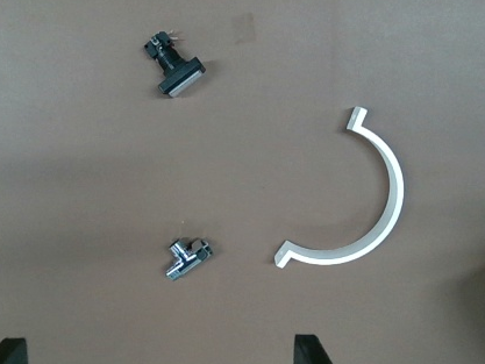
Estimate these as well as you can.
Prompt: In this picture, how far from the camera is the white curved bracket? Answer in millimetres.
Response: Approx. 501 mm

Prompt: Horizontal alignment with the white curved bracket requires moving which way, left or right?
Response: Right

